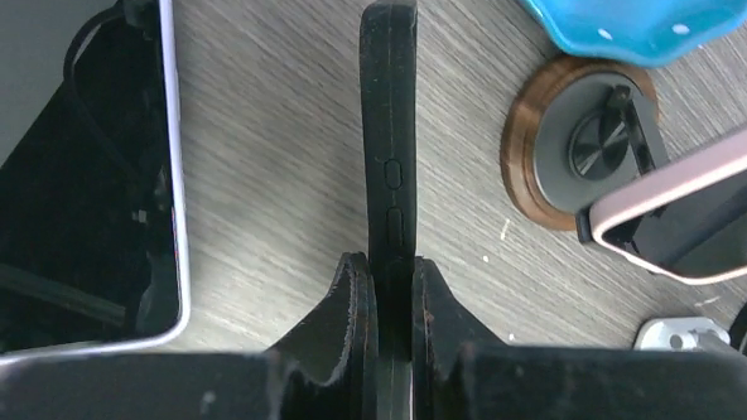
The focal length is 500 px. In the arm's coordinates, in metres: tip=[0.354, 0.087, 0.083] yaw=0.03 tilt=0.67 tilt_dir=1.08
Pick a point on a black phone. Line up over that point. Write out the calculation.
Black phone: at (388, 138)
Where the gripper would land: (335, 201)
Gap right in the picture ≈ -0.011 m (measured in the arm's xy plane; from this camera angle, the point appears right of the landing spot)
Gap up in the picture ≈ 0.043 m
Picture right, in the arm's axes = (cos(yaw), sin(yaw)) = (cos(0.03), sin(0.03)) = (1.000, 0.030)
Picture up, in the arm's axes = (-sin(yaw), cos(yaw)) = (-0.030, 1.000)
Move = gap right × picture right + gap up × picture up = -0.011 × (1.000, 0.030) + 0.043 × (-0.030, 1.000) = (-0.012, 0.043) m
New position = tip + move = (0.354, 0.087) + (-0.012, 0.043) = (0.342, 0.130) m
Distance to move = √((-0.012)² + 0.043²) = 0.045 m
Lined up before the move (within 0.02 m)? 0.045 ≥ 0.02, so no
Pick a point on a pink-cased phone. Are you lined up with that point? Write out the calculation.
Pink-cased phone: at (709, 194)
Where the gripper would land: (335, 201)
Gap right in the picture ≈ 0.097 m
Gap up in the picture ≈ 0.018 m
Picture right, in the arm's axes = (cos(yaw), sin(yaw)) = (cos(0.03), sin(0.03)) = (1.000, 0.030)
Picture up, in the arm's axes = (-sin(yaw), cos(yaw)) = (-0.030, 1.000)
Move = gap right × picture right + gap up × picture up = 0.097 × (1.000, 0.030) + 0.018 × (-0.030, 1.000) = (0.096, 0.021) m
New position = tip + move = (0.354, 0.087) + (0.096, 0.021) = (0.450, 0.108) m
Distance to move = √(0.096² + 0.021²) = 0.098 m
Lined up (within 0.02 m)? 0.098 ≥ 0.02, so no
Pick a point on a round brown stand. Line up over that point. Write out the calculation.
Round brown stand: at (568, 155)
Where the gripper would land: (335, 201)
Gap right in the picture ≈ 0.109 m
Gap up in the picture ≈ 0.014 m
Picture right, in the arm's axes = (cos(yaw), sin(yaw)) = (cos(0.03), sin(0.03)) = (1.000, 0.030)
Picture up, in the arm's axes = (-sin(yaw), cos(yaw)) = (-0.030, 1.000)
Move = gap right × picture right + gap up × picture up = 0.109 × (1.000, 0.030) + 0.014 × (-0.030, 1.000) = (0.109, 0.017) m
New position = tip + move = (0.354, 0.087) + (0.109, 0.017) = (0.463, 0.104) m
Distance to move = √(0.109² + 0.017²) = 0.110 m
Lined up before the move (within 0.02 m)? 0.110 ≥ 0.02, so no
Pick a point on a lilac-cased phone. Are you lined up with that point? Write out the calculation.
Lilac-cased phone: at (76, 150)
Where the gripper would land: (335, 201)
Gap right in the picture ≈ -0.088 m
Gap up in the picture ≈ 0.031 m
Picture right, in the arm's axes = (cos(yaw), sin(yaw)) = (cos(0.03), sin(0.03)) = (1.000, 0.030)
Picture up, in the arm's axes = (-sin(yaw), cos(yaw)) = (-0.030, 1.000)
Move = gap right × picture right + gap up × picture up = -0.088 × (1.000, 0.030) + 0.031 × (-0.030, 1.000) = (-0.089, 0.028) m
New position = tip + move = (0.354, 0.087) + (-0.089, 0.028) = (0.265, 0.115) m
Distance to move = √((-0.089)² + 0.028²) = 0.093 m
Lined up (within 0.02 m)? 0.093 ≥ 0.02, so no
